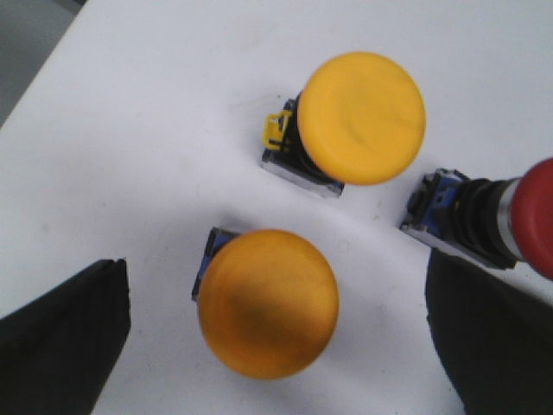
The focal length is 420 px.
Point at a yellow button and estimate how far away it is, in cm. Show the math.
Position in the image: (267, 302)
Edge pixels: (263, 379), (267, 230)
Size in pixels = √((267 - 263)² + (379 - 230)²) = 149 px
True size ≈ 3.9 cm
Depth = focal length · true size / size in pixels = 420 · 3.9 / 149 = 11.0 cm
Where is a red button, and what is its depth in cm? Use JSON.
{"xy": [511, 220], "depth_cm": 13.2}
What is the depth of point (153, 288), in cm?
18.1
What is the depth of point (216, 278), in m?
0.112
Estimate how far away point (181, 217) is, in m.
0.185
